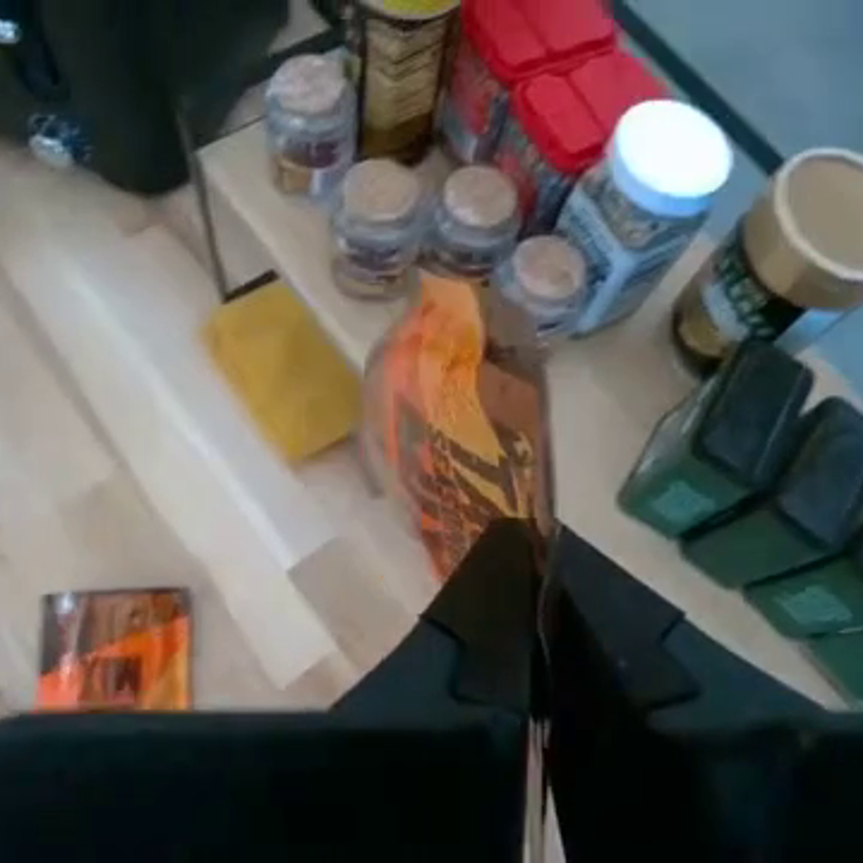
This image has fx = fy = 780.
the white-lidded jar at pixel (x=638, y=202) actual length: 77 mm
